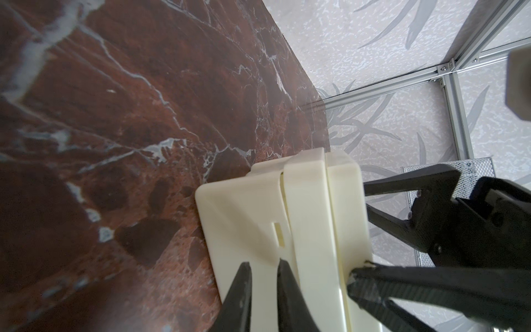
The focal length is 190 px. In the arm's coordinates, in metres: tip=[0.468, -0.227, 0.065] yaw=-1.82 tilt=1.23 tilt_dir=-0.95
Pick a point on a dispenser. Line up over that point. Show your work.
Dispenser: at (252, 224)
Spot straight below the gripper: (194, 263)
Error right in the image ≈ 0.002 m
Error up in the image ≈ 0.021 m
Image right, in the arm's axes = (cos(yaw), sin(yaw)) = (cos(-1.82), sin(-1.82)) = (-0.247, -0.969)
Image up, in the arm's axes = (-sin(yaw), cos(yaw)) = (0.969, -0.247)
Move = error right × image right + error up × image up = 0.002 × (-0.247, -0.969) + 0.021 × (0.969, -0.247) = (0.020, -0.007) m
Goal = tip + move = (0.468, -0.227) + (0.020, -0.007) = (0.488, -0.234) m
Distance to move = √(0.020² + (-0.007)²) = 0.021 m
Lined up already (within 0.02 m)? 0.021 ≥ 0.02, so no
